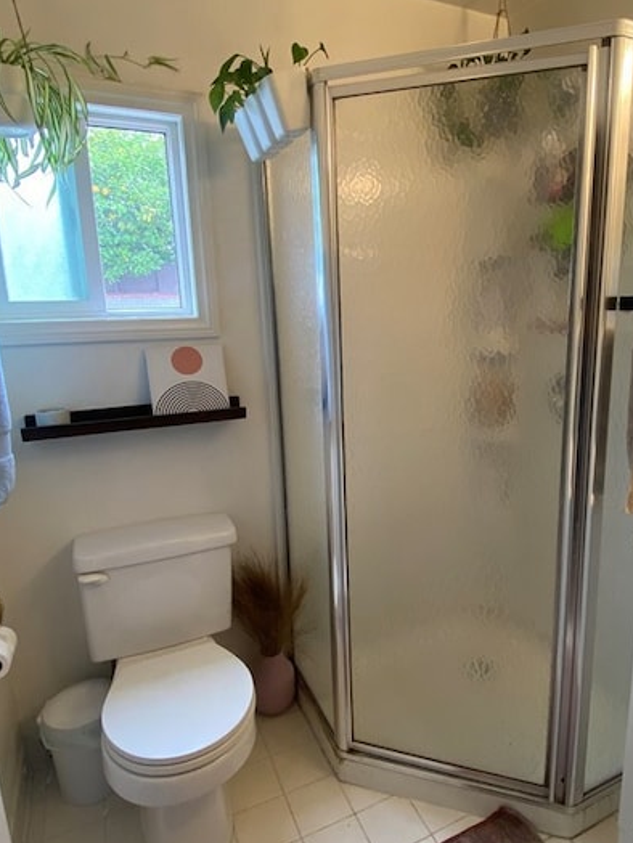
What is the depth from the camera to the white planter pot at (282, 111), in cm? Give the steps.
Edge pixels: (277, 71), (277, 150)
Physical size parallel to the image plane: about 19.4 cm
Size in the image = 150 - 71 = 79 px
Focal length: about 570 px
Distance = focal length * physical size / size in the image = 570 * 19.4 / 79 = 140.0 cm
